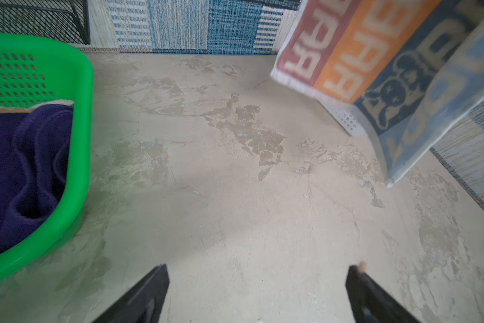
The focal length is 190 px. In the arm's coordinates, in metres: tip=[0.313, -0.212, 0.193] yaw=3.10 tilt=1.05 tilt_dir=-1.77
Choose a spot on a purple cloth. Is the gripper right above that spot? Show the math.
Purple cloth: pixel (36, 133)
Where the gripper would land: (217, 269)
Error right in the picture ≈ -0.203 m
Error up in the picture ≈ 0.109 m
Picture right, in the arm's axes = (cos(yaw), sin(yaw)) = (cos(3.10), sin(3.10)) = (-0.999, 0.042)
Picture up, in the arm's axes = (-sin(yaw), cos(yaw)) = (-0.042, -0.999)
Move = error right * picture right + error up * picture up = -0.203 * (-0.999, 0.042) + 0.109 * (-0.042, -0.999) = (0.198, -0.117) m
Goal = tip + move = (0.313, -0.212) + (0.198, -0.117) = (0.511, -0.329) m
Distance to move = sqrt(0.198^2 + (-0.117)^2) = 0.230 m
Lined up (within 0.02 m)? 0.230 >= 0.02, so no
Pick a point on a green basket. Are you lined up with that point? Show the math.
Green basket: pixel (45, 70)
Where the gripper would land: (217, 269)
Error right in the picture ≈ -0.255 m
Error up in the picture ≈ 0.210 m
Picture right, in the arm's axes = (cos(yaw), sin(yaw)) = (cos(3.10), sin(3.10)) = (-0.999, 0.042)
Picture up, in the arm's axes = (-sin(yaw), cos(yaw)) = (-0.042, -0.999)
Move = error right * picture right + error up * picture up = -0.255 * (-0.999, 0.042) + 0.210 * (-0.042, -0.999) = (0.246, -0.221) m
Goal = tip + move = (0.313, -0.212) + (0.246, -0.221) = (0.559, -0.433) m
Distance to move = sqrt(0.246^2 + (-0.221)^2) = 0.331 m
Lined up (within 0.02 m)? 0.331 >= 0.02, so no
